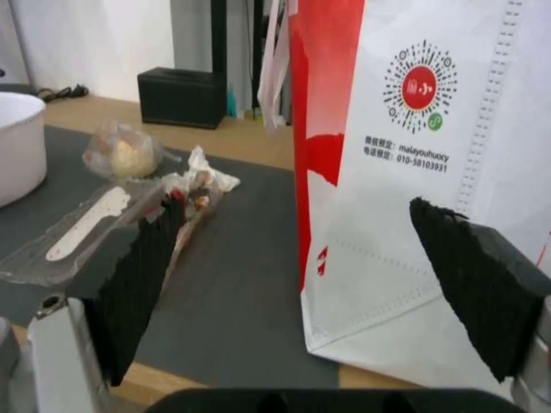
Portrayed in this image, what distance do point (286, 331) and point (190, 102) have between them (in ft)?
1.876

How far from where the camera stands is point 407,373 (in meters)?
0.251

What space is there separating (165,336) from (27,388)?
234 millimetres

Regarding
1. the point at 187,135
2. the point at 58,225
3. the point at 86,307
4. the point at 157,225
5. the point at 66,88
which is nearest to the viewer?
the point at 86,307

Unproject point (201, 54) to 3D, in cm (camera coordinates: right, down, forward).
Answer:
(-25.7, -39.7, 96.5)

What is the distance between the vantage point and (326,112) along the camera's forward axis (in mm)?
224

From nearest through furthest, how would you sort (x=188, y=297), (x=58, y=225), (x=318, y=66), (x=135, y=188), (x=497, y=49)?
(x=497, y=49) < (x=318, y=66) < (x=188, y=297) < (x=58, y=225) < (x=135, y=188)

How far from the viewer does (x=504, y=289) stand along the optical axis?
0.079 metres

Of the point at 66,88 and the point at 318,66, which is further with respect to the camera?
the point at 66,88

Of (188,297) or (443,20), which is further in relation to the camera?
(188,297)

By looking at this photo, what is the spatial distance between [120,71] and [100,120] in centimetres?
20.7

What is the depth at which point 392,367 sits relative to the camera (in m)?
0.252

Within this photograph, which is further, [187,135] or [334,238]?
[187,135]

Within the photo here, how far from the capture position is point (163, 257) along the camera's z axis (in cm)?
10.3

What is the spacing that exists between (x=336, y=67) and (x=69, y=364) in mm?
205

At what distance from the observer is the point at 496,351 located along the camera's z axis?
0.271 feet

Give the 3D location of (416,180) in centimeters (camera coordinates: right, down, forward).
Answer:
(10.2, -1.5, 20.1)

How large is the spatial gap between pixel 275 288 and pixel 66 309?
0.287 meters

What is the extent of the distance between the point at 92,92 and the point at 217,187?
71.3 centimetres

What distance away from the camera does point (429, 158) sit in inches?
7.71

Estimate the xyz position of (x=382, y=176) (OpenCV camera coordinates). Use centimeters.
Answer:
(8.0, -1.7, 20.8)

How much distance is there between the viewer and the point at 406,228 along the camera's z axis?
21.1cm

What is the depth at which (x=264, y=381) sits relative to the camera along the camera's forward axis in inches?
10.14
